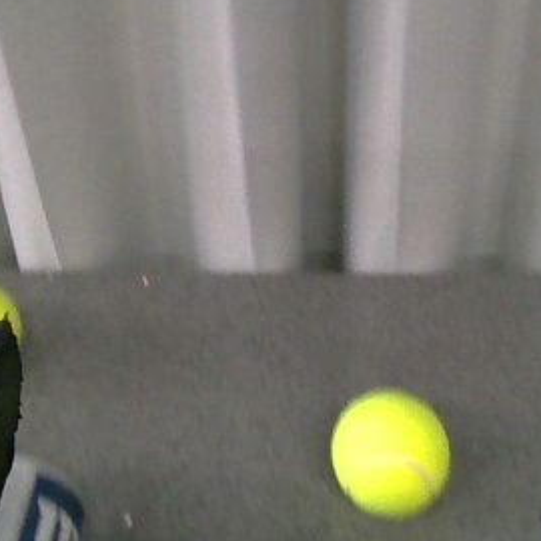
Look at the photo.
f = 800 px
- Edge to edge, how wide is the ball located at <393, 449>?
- For the ball located at <393, 449>, the width is 2.7 in.
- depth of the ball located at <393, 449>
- The z-distance from the camera to the ball located at <393, 449> is 17.3 in.
